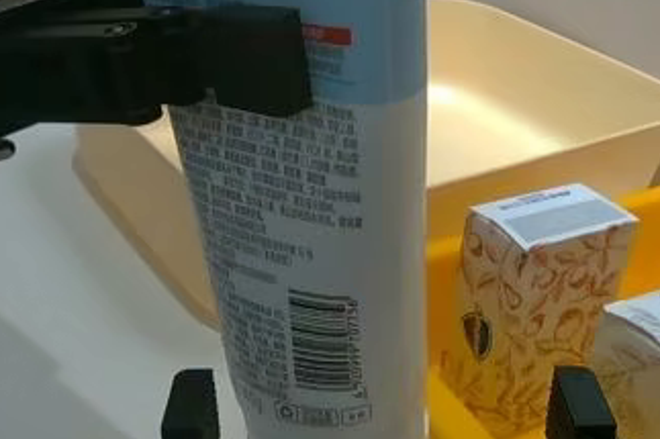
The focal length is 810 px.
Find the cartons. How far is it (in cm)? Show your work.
Pixel: (548, 299)
Opposite edges: (513, 438), (556, 188)
Size in pixels = sqrt((556 - 513)^2 + (438 - 188)^2) = 254 px
Real size: about 10.7 cm
Depth = focal length * real size / size in pixels = 810 * 10.7 / 254 = 34.1 cm
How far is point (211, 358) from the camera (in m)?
0.378
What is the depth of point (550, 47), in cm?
59.6
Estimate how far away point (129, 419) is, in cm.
34.1
